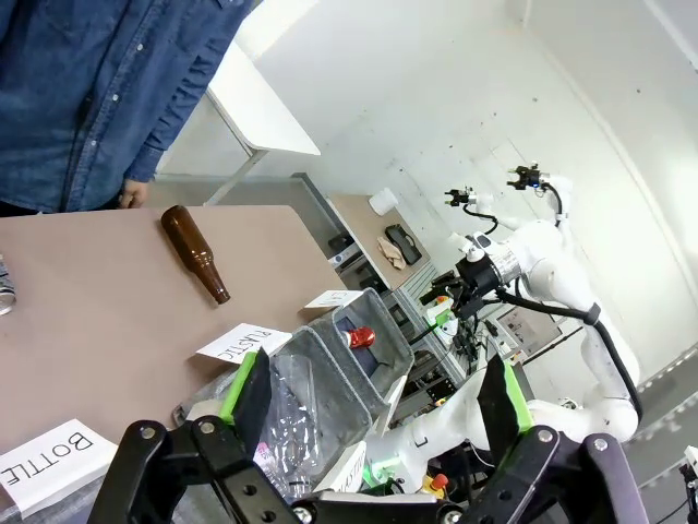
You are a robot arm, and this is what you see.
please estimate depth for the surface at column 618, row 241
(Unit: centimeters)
about 290.4 centimeters
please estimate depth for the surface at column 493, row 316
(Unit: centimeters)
about 277.3 centimeters
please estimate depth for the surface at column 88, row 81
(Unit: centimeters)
about 42.8 centimeters
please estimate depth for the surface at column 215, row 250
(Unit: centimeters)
about 76.2 centimeters
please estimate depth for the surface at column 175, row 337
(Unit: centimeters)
about 56.4 centimeters
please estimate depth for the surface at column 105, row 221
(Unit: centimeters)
about 56.4 centimeters
